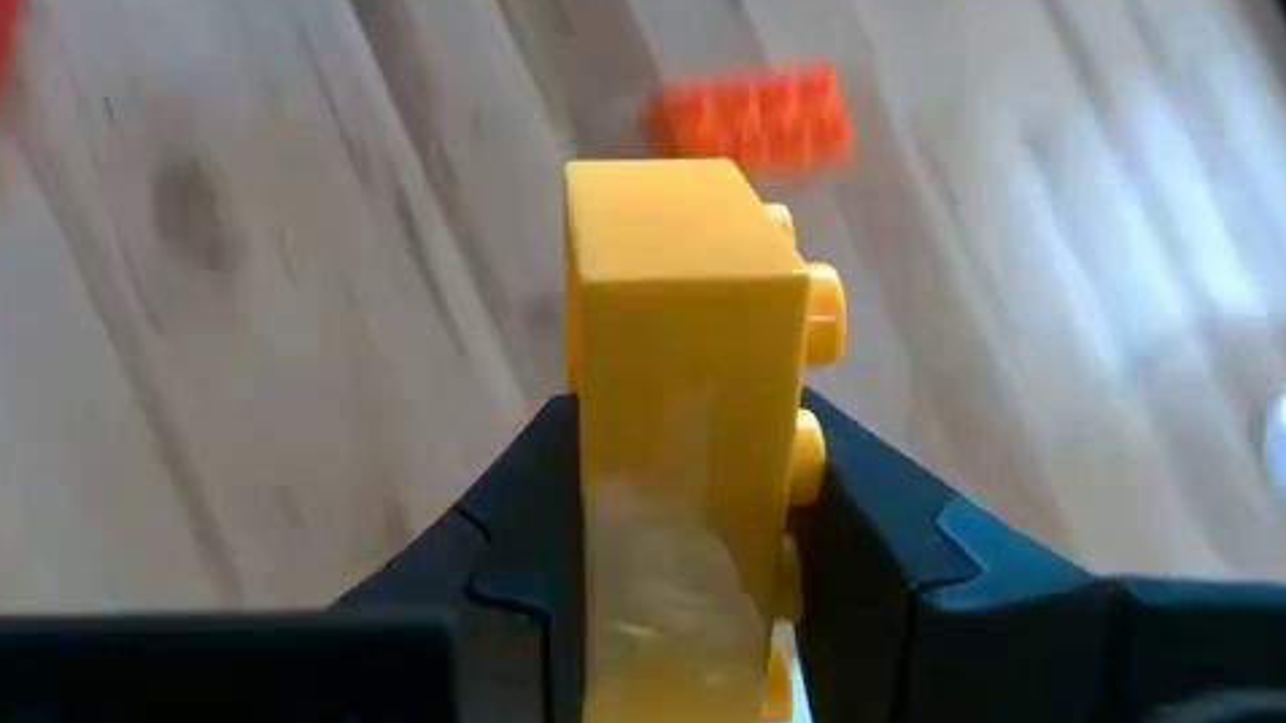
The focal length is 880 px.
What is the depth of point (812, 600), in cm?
7.7
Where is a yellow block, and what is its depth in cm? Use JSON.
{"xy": [705, 311], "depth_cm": 7.8}
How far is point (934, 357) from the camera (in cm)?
30.8
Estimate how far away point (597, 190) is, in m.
0.096
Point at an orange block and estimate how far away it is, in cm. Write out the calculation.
Pixel: (767, 120)
Endpoints: (651, 138), (845, 110)
Apparent size = √((845 - 651)² + (138 - 110)²) = 196 px
Actual size ≈ 6.6 cm
Depth = focal length × actual size / apparent size = 880 × 6.6 / 196 = 29.6 cm
